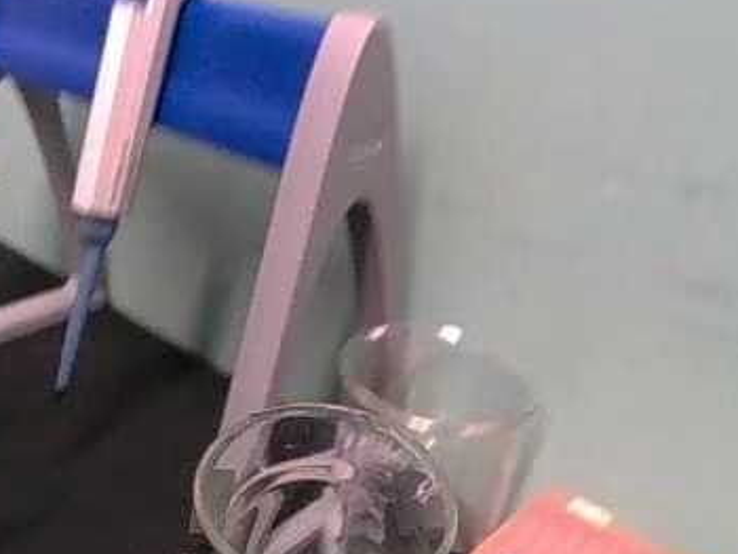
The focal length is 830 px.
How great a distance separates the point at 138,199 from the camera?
601 millimetres

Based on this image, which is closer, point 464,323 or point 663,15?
point 663,15

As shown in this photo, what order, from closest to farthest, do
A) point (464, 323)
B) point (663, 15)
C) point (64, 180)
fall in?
point (663, 15) → point (464, 323) → point (64, 180)

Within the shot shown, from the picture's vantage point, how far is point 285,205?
355 millimetres

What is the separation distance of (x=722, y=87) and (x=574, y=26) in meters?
0.069

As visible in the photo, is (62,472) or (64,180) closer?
(62,472)

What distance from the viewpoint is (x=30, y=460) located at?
466 mm

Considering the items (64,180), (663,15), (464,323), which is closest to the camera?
(663,15)

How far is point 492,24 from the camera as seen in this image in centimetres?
40.4

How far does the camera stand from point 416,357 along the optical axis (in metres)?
0.435

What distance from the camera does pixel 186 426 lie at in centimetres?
52.2

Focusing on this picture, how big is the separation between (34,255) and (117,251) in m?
0.126

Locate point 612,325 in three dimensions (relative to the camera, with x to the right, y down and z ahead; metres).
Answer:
(0.115, 0.023, 0.411)

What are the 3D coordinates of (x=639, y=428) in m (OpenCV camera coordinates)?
(0.129, 0.073, 0.418)

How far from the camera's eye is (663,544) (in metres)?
0.427

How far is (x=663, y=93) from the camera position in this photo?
0.367 meters

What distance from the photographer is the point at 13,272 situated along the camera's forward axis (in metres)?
0.677

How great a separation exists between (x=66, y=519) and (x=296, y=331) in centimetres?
17.5

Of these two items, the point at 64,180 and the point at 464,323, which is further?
the point at 64,180

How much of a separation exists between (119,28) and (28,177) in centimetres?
36.2

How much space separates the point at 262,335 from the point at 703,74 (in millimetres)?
215

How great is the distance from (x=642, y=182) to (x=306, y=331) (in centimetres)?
23.3

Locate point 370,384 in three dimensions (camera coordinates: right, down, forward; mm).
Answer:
(0, 54, 424)
